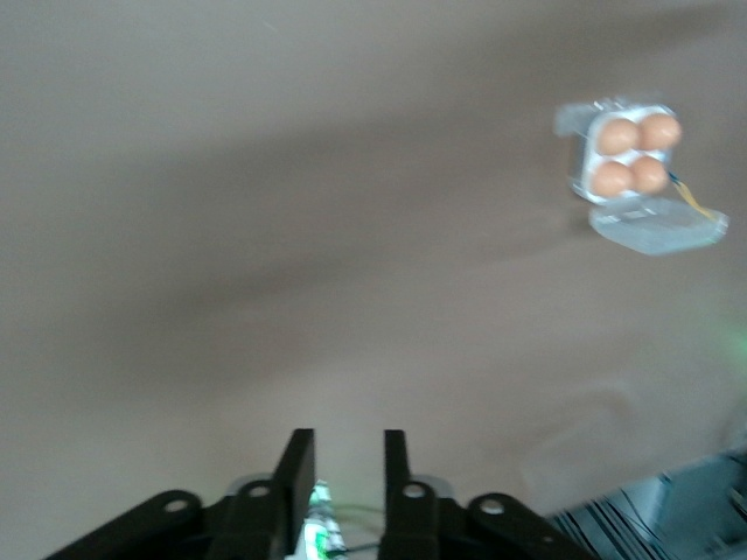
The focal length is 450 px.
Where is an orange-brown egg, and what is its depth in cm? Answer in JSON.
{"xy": [615, 139], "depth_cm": 48.7}
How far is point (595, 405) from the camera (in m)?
0.730
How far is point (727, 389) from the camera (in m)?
0.804
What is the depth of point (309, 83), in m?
0.413
